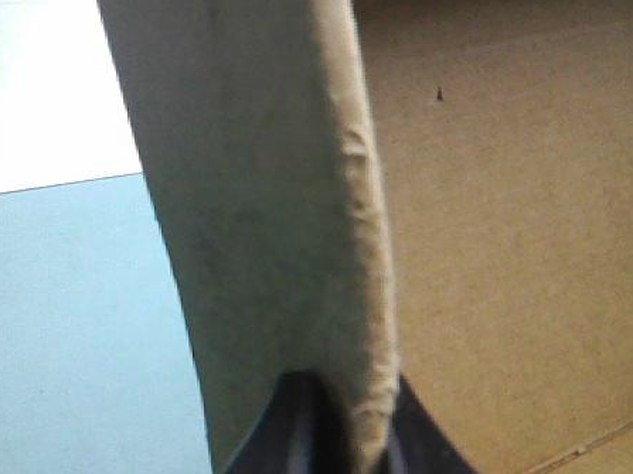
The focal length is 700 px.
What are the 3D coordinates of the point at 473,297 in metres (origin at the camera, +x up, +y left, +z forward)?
(-0.020, -0.051, 0.224)

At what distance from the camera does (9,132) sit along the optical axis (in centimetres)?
62.2

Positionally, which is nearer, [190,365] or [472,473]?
[472,473]

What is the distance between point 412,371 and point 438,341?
0.50 inches

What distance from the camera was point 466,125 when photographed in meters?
0.220

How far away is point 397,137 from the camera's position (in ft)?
0.683

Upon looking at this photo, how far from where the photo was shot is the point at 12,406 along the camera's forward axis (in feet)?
1.435

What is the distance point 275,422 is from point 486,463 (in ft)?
0.501

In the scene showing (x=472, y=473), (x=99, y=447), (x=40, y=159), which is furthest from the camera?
(x=40, y=159)

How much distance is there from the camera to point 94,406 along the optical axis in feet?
1.482

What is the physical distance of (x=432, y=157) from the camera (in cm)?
21.4

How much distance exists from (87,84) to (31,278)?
0.264 meters

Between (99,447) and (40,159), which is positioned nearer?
(99,447)

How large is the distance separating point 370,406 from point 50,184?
54.2 cm

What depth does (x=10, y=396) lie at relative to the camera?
0.442 m

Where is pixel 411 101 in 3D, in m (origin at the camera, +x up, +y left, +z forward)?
(0.041, -0.029, 0.210)

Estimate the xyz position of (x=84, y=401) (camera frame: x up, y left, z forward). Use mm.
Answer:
(-105, 147, 452)

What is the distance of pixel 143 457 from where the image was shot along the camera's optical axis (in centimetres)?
43.7

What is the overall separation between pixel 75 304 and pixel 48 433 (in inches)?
4.02

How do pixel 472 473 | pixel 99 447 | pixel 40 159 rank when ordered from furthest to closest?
1. pixel 40 159
2. pixel 99 447
3. pixel 472 473

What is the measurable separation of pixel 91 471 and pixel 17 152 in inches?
12.04

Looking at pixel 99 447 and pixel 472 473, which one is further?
pixel 99 447

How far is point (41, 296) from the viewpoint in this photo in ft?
1.647
